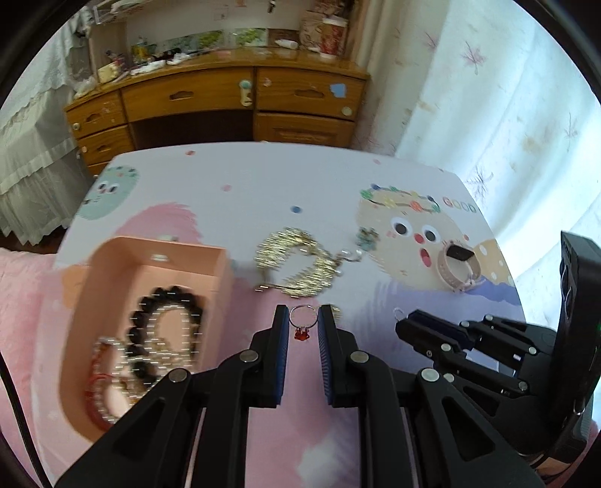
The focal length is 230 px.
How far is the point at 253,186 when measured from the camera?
270mm

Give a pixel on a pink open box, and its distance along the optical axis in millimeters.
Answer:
(112, 300), 162 millimeters

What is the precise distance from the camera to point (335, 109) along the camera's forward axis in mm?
631

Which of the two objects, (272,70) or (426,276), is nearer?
(426,276)

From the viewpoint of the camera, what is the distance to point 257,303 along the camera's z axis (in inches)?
7.58

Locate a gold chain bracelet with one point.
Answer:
(300, 262)

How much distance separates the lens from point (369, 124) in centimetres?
60.5

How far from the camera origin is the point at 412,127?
1.241ft

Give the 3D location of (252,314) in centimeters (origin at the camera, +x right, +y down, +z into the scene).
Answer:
(-3.9, 5.0, 18.6)

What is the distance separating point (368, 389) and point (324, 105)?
2.495ft

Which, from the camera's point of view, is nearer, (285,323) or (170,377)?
(170,377)

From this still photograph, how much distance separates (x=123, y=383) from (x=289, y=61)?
0.77 m

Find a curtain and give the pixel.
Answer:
[506,112]

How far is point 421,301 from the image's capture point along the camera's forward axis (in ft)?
0.69

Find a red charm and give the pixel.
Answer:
[302, 321]

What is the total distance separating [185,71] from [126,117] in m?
0.30

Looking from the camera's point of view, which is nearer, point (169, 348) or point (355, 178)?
point (169, 348)

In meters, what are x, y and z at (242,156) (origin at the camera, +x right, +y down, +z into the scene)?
(-0.081, -0.139, 0.302)

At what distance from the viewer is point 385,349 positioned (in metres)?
0.18

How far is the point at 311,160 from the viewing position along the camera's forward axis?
31.3 centimetres

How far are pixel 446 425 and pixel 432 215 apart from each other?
0.30 m

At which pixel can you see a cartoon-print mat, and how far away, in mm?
(262,187), 270 mm

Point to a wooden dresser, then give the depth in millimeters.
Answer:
[225,101], 585 millimeters
